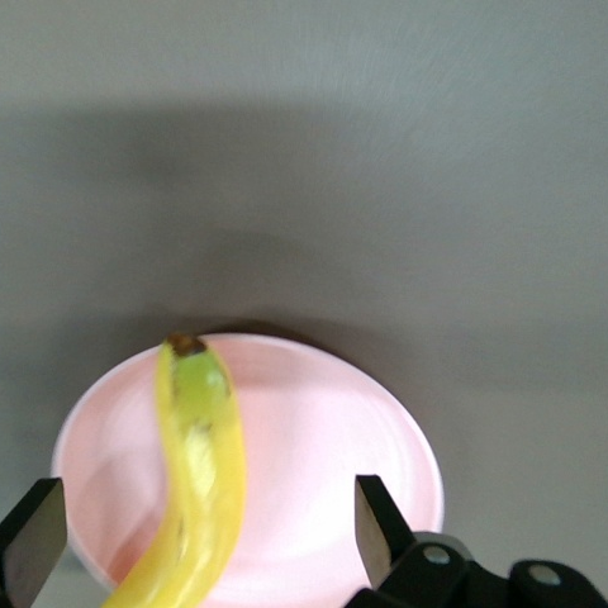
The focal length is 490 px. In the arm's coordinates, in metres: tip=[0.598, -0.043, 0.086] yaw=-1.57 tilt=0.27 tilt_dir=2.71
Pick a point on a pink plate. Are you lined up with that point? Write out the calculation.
Pink plate: at (322, 423)
Where the gripper would land: (225, 420)
Error right in the image ≈ 0.042 m
Error up in the image ≈ -0.026 m
Image right, in the arm's axes = (cos(yaw), sin(yaw)) = (cos(-1.57), sin(-1.57)) = (0.001, -1.000)
Image up, in the arm's axes = (-sin(yaw), cos(yaw)) = (1.000, 0.001)
Move = error right · image right + error up · image up = 0.042 · (0.001, -1.000) + (-0.026) · (1.000, 0.001) = (-0.026, -0.042) m
Target = tip + move = (0.598, -0.043) + (-0.026, -0.042) = (0.572, -0.085) m
Length of the move = √((-0.026)² + (-0.042)²) = 0.049 m
Lined up (within 0.02 m)? 0.049 ≥ 0.02, so no
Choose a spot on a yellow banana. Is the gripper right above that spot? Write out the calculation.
Yellow banana: at (184, 560)
Where the gripper would land: (225, 420)
Error right in the image ≈ -0.021 m
Error up in the image ≈ -0.076 m
Image right, in the arm's axes = (cos(yaw), sin(yaw)) = (cos(-1.57), sin(-1.57)) = (0.001, -1.000)
Image up, in the arm's axes = (-sin(yaw), cos(yaw)) = (1.000, 0.001)
Move = error right · image right + error up · image up = -0.021 · (0.001, -1.000) + (-0.076) · (1.000, 0.001) = (-0.076, 0.021) m
Target = tip + move = (0.598, -0.043) + (-0.076, 0.021) = (0.522, -0.022) m
Length of the move = √((-0.076)² + 0.021²) = 0.079 m
Lined up (within 0.02 m)? 0.079 ≥ 0.02, so no
